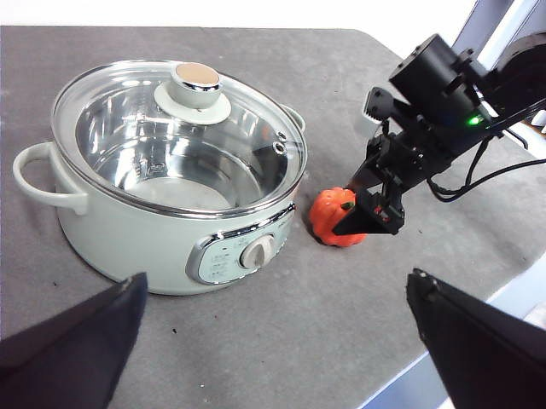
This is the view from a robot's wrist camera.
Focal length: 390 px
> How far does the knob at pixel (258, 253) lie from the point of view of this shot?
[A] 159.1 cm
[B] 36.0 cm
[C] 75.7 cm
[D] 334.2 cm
B
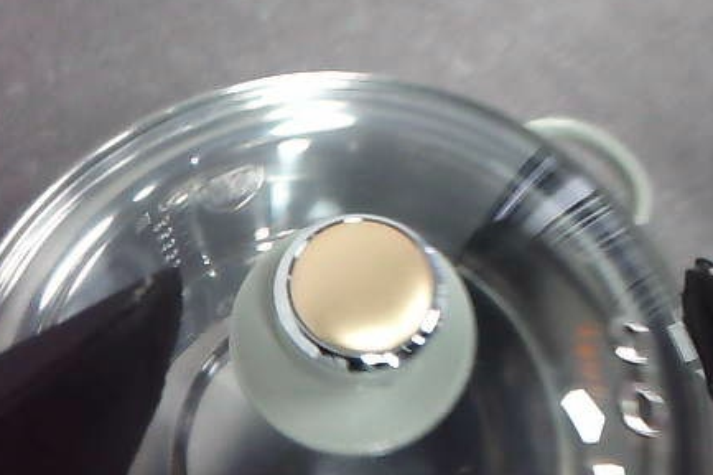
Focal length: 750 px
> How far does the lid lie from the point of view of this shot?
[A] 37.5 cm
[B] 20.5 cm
B
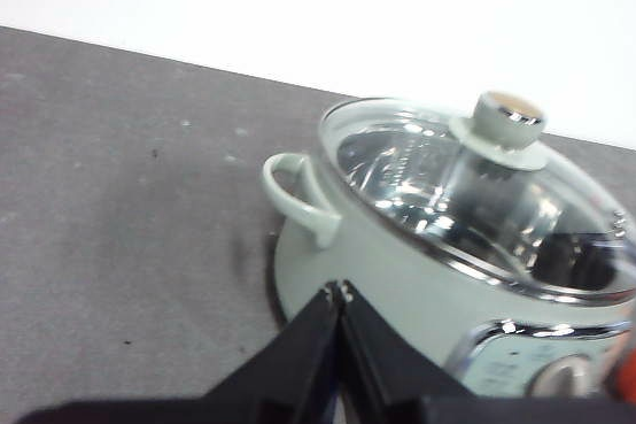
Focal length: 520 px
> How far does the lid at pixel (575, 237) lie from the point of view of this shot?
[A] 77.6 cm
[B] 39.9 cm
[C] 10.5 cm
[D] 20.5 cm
B
